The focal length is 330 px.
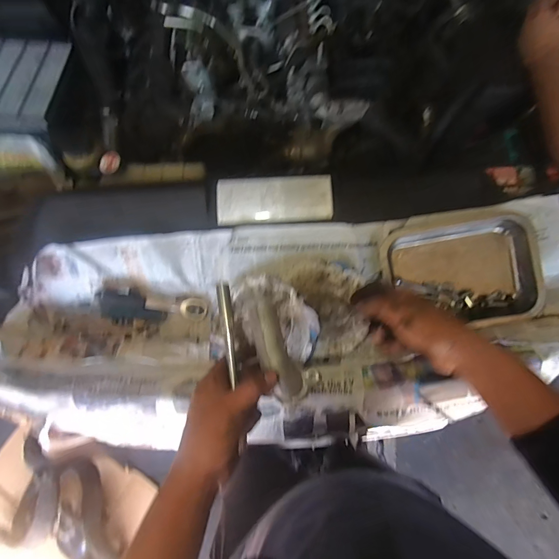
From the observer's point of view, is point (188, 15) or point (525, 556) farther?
point (525, 556)

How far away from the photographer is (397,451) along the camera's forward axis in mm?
1517

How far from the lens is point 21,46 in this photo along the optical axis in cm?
82.4

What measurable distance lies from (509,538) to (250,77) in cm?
201.0

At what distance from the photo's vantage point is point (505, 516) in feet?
4.67

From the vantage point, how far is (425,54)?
2.707 ft

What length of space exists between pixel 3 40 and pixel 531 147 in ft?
4.10

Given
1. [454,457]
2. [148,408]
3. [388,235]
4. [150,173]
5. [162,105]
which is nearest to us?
[148,408]

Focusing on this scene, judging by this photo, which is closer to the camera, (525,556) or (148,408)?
(148,408)

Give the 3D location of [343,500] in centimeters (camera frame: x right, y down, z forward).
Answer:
(6.6, 23.0, 34.8)

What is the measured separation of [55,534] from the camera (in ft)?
4.48

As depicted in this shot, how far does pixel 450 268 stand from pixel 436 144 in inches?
10.00

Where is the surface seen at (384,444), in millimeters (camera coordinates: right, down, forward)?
(476, 747, 1511)

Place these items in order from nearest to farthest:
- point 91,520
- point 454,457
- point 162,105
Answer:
1. point 162,105
2. point 91,520
3. point 454,457

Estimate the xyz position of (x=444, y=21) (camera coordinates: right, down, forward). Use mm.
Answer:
(403, -628, 812)

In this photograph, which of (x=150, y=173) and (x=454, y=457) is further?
(x=454, y=457)

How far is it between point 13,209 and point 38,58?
379 millimetres

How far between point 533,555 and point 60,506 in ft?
6.41

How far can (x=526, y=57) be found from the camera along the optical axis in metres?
0.67

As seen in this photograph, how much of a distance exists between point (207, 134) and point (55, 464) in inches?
58.14

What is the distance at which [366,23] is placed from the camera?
33.92 inches

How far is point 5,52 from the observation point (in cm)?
81.0

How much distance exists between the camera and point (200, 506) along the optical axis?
0.33 metres
